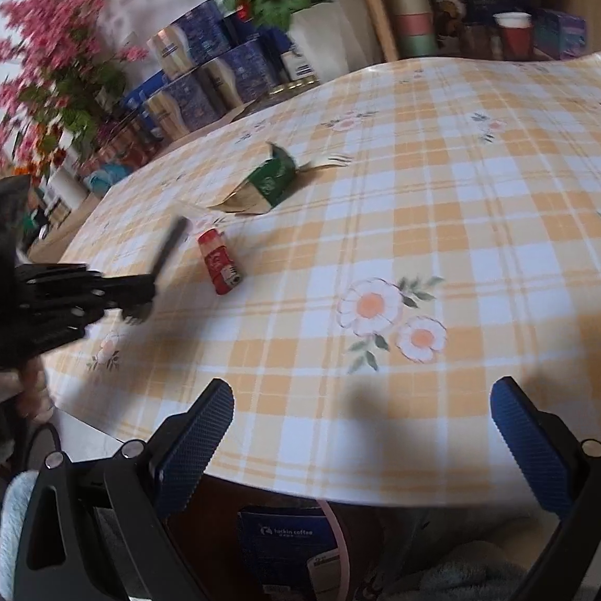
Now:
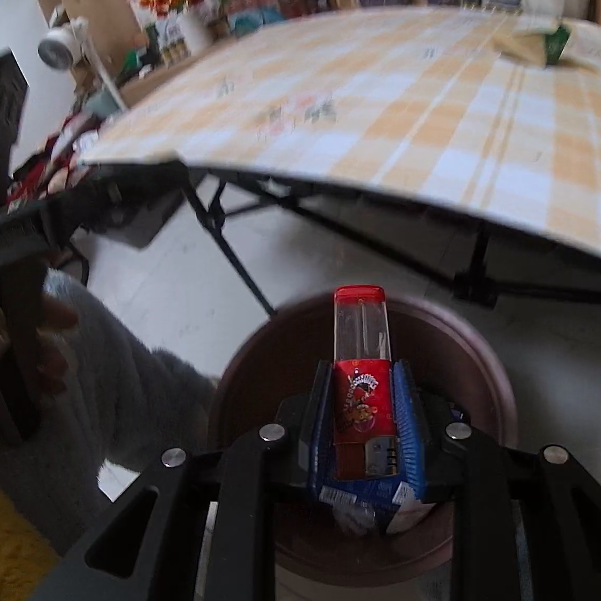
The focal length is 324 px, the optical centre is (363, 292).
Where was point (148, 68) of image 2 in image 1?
[45, 229]
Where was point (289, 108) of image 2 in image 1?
[100, 355]
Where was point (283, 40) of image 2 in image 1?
[113, 220]
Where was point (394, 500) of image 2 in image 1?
[316, 584]
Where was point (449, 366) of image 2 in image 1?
hidden
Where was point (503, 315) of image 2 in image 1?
hidden
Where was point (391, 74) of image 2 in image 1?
hidden
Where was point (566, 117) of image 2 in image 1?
[254, 303]
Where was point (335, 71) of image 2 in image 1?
hidden
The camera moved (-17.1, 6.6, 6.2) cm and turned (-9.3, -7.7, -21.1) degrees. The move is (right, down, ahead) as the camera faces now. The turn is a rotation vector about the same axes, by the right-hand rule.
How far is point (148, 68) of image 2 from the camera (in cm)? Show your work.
In image 1: (45, 229)
Lens distortion: too large to triangulate
Estimated depth ≈ 102.2 cm
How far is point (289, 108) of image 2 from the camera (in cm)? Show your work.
In image 1: (100, 355)
Lens distortion: too large to triangulate
Estimated depth ≈ 21.0 cm
